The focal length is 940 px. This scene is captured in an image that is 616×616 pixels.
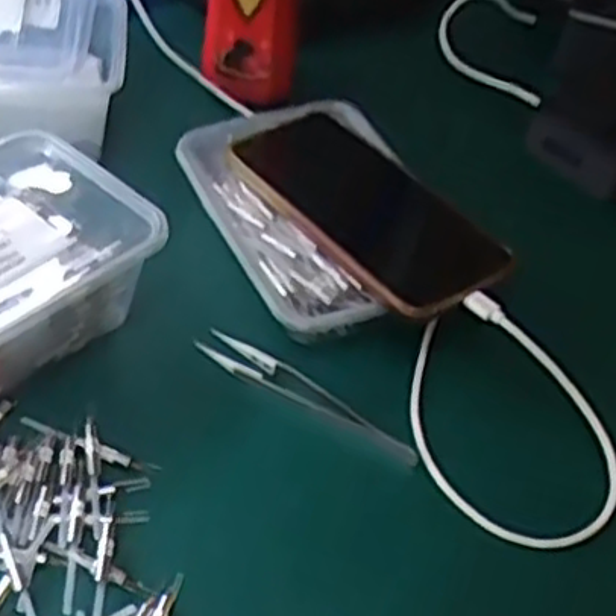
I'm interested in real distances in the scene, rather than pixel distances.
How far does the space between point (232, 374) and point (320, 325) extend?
5.1 centimetres

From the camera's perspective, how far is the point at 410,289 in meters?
0.597

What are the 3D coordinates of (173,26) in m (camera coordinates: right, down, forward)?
(-0.110, -0.227, 0.778)

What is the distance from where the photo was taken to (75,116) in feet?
1.858

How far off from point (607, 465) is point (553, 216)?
23.7cm

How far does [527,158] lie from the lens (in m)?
0.643

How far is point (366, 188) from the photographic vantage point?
1.880 feet

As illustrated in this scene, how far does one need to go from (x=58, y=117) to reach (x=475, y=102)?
0.295m

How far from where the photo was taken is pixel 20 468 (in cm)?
40.7

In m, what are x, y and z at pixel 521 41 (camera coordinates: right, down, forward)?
(0.157, -0.197, 0.744)

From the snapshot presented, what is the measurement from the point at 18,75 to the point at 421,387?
11.69 inches

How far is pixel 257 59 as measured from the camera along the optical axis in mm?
639

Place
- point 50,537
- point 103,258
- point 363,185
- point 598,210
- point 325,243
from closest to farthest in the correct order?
point 50,537 < point 103,258 < point 325,243 < point 363,185 < point 598,210

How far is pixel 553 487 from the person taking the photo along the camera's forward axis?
0.463m

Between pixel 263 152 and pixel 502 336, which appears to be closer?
pixel 502 336

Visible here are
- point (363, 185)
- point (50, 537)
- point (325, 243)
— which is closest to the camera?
point (50, 537)

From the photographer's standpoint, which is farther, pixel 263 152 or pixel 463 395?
pixel 263 152

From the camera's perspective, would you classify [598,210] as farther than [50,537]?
Yes

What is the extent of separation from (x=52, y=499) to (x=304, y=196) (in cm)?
27.2

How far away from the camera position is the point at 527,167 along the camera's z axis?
644 mm

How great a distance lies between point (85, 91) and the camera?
1.823ft

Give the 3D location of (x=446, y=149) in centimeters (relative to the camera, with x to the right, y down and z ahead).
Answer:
(9.3, -10.7, 66.6)

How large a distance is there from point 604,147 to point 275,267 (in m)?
0.245
